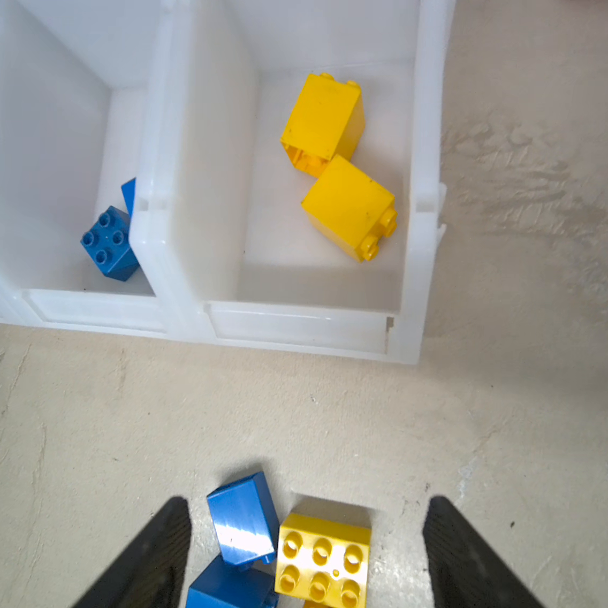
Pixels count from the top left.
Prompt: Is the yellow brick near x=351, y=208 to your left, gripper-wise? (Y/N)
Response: N

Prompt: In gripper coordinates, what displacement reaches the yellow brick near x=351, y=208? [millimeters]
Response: 25 mm right / 50 mm up / 127 mm forward

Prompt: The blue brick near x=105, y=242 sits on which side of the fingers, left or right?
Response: Left

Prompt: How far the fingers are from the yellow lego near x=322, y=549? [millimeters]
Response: 116 mm

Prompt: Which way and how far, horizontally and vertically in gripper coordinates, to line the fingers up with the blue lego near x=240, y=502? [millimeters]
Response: 37 mm left / 95 mm down

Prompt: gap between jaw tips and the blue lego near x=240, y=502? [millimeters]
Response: 129 mm

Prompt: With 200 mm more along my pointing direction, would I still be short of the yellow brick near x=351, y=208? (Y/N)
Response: N

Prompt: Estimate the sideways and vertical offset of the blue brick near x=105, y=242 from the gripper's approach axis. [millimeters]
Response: 129 mm left / 22 mm up

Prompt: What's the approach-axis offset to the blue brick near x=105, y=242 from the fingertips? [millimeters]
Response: 171 mm

